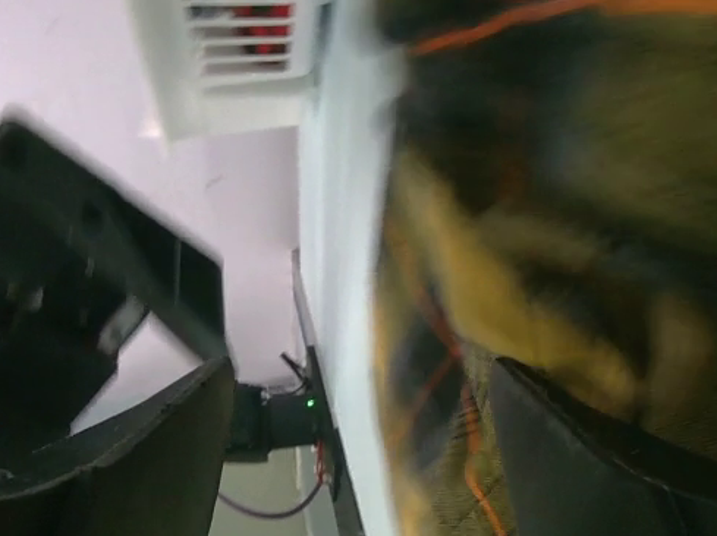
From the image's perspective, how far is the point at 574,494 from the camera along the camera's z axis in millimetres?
89

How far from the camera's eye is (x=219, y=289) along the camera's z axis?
0.22 metres

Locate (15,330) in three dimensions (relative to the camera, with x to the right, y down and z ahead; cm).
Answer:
(-14.4, 2.6, 24.0)

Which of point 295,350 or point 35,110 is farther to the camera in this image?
point 295,350

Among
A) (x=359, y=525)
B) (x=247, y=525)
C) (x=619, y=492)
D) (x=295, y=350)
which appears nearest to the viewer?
(x=619, y=492)

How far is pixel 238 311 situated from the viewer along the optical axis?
0.96m

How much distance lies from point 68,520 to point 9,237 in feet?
0.65

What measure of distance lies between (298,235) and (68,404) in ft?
2.20

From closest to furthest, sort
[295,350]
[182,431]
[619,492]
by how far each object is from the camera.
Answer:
[619,492] < [182,431] < [295,350]

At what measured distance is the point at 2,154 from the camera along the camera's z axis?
21.5cm

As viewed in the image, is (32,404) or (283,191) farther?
(283,191)

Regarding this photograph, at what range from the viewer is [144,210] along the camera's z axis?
22.5 cm

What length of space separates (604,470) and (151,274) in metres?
0.18

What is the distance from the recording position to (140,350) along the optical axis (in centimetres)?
95.0

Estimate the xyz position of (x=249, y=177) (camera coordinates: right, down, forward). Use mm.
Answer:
(-154, -129, 824)

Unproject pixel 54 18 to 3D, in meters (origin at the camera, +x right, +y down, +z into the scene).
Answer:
(-0.343, -0.282, 0.663)

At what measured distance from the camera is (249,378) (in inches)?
41.12

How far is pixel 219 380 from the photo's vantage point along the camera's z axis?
0.13 metres

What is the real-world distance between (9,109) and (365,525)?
2.079 ft

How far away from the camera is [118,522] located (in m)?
0.08

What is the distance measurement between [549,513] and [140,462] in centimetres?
7.1

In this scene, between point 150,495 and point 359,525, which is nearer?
point 150,495
